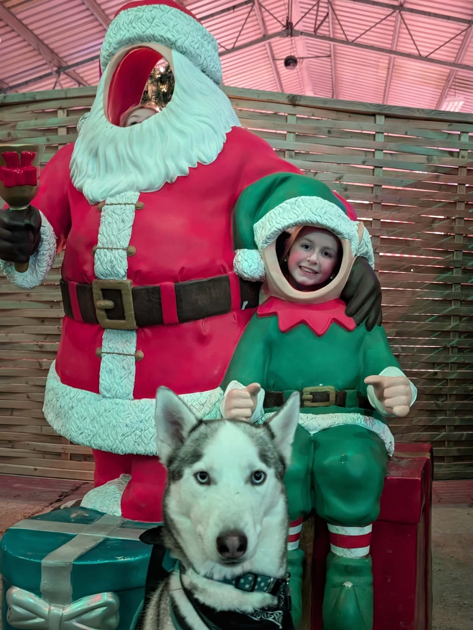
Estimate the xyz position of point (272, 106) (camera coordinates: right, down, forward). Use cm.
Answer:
(17, -99, 268)

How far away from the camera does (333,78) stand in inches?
327

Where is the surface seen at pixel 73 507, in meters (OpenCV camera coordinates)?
(-0.41, 0.49, 1.43)

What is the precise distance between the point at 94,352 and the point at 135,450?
28 centimetres

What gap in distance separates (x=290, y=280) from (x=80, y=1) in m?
4.69

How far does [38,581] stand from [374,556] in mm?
736

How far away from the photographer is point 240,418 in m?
1.12

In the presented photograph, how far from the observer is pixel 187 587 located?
797 millimetres

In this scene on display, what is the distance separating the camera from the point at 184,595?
31.9 inches

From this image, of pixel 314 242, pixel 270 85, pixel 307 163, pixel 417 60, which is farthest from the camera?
pixel 270 85

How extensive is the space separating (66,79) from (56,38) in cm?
107

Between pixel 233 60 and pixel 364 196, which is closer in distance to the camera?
pixel 364 196

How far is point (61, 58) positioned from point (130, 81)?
5158 millimetres

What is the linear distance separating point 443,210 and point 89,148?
2.00m

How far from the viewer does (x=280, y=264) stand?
146cm

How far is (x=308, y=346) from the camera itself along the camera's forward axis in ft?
4.44

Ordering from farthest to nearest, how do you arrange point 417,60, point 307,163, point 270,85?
1. point 270,85
2. point 417,60
3. point 307,163

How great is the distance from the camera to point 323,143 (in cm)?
274

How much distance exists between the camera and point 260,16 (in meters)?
6.31

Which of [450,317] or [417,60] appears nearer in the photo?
[450,317]

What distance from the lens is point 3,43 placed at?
219 inches

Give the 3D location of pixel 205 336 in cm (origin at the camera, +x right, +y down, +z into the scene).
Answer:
(-8, 6, 146)

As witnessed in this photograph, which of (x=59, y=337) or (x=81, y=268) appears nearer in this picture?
(x=81, y=268)
